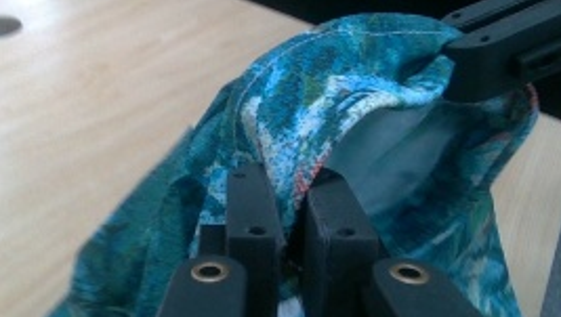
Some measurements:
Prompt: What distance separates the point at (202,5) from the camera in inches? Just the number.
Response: 21.1

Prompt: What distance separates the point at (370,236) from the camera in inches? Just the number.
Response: 3.0

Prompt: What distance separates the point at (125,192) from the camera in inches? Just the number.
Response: 11.4

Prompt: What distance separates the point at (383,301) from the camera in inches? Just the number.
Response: 2.5

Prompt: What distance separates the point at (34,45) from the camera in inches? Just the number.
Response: 16.3

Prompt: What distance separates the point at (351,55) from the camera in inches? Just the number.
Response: 4.9

